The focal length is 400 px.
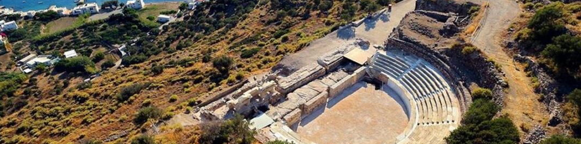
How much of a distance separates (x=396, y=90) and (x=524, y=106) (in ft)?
33.3

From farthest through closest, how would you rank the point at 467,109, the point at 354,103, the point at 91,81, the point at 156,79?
the point at 91,81 → the point at 156,79 → the point at 354,103 → the point at 467,109

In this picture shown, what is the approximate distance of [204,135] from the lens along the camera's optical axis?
2657 centimetres

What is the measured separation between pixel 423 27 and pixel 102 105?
3240cm

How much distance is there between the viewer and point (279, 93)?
32.8 metres

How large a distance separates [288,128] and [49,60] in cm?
5988

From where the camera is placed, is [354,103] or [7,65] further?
[7,65]

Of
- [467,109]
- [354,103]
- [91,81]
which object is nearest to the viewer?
[467,109]

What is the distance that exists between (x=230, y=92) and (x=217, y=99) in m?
1.44

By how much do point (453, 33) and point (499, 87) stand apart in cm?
1020

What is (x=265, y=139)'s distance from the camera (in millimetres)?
27159

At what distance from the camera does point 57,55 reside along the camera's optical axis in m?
72.5

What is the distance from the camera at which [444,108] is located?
29360 mm

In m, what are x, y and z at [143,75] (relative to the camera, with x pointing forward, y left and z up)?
(46.87, 17.13, -0.41)

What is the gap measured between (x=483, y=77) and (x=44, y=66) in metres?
64.4

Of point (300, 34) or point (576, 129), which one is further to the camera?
point (300, 34)

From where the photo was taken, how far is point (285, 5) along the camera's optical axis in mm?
63470

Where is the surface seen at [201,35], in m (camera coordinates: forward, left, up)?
(66.77, 14.70, 6.07)

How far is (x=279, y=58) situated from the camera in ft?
134

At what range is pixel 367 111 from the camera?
31429mm

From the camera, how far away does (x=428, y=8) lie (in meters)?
43.3

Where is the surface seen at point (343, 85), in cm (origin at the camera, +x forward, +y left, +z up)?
(3406, -452, -112)
